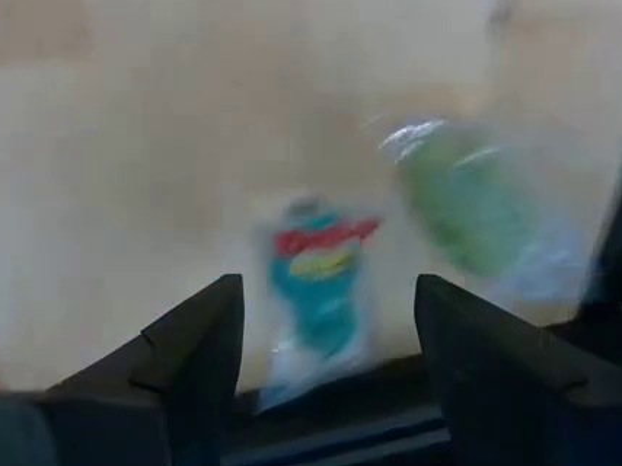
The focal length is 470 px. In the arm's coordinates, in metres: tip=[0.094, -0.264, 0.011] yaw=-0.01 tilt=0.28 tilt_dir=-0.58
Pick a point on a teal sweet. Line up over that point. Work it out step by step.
Teal sweet: pixel (319, 278)
Where the gripper would land: (306, 240)
Gap right in the picture ≈ 0.004 m
Gap up in the picture ≈ -0.014 m
Picture right, in the arm's axes = (cos(yaw), sin(yaw)) = (cos(-0.01), sin(-0.01)) = (1.000, -0.010)
Picture up, in the arm's axes = (-sin(yaw), cos(yaw)) = (0.010, 1.000)
Move = gap right × picture right + gap up × picture up = 0.004 × (1.000, -0.010) + (-0.014) × (0.010, 1.000) = (0.004, -0.014) m
New position = tip + move = (0.094, -0.264) + (0.004, -0.014) = (0.098, -0.278) m
Length of the move = √(0.004² + (-0.014)²) = 0.015 m
Lined up before the move (within 0.02 m)? 0.015 < 0.02, so yes
